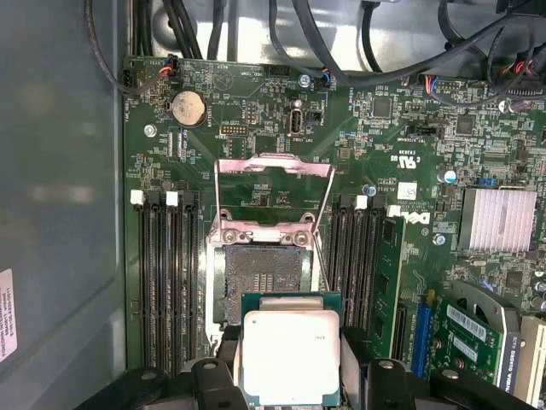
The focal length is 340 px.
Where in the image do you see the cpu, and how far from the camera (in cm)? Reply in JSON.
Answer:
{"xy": [293, 357], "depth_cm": 14.9}

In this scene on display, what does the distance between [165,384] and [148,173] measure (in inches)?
5.59

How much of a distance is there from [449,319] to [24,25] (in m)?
0.253

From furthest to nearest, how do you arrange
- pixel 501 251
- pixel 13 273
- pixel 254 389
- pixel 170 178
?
1. pixel 501 251
2. pixel 170 178
3. pixel 254 389
4. pixel 13 273

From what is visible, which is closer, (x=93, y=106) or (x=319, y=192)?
(x=93, y=106)

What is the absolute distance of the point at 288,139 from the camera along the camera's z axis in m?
0.218

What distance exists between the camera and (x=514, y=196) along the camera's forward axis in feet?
0.736

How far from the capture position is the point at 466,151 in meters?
0.228

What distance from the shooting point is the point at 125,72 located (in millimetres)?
197

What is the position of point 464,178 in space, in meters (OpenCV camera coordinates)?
(0.132, -0.022, 0.230)

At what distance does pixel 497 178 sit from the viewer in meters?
0.232

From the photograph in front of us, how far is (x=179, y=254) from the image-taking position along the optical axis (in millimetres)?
220

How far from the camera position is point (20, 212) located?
4.63 inches

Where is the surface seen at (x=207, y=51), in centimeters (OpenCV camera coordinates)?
(-4.1, -10.3, 21.8)

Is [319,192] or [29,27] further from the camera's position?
[319,192]

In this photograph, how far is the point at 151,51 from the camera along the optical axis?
0.711 ft

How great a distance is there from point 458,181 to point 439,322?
0.095 m

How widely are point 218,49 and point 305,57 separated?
0.058m
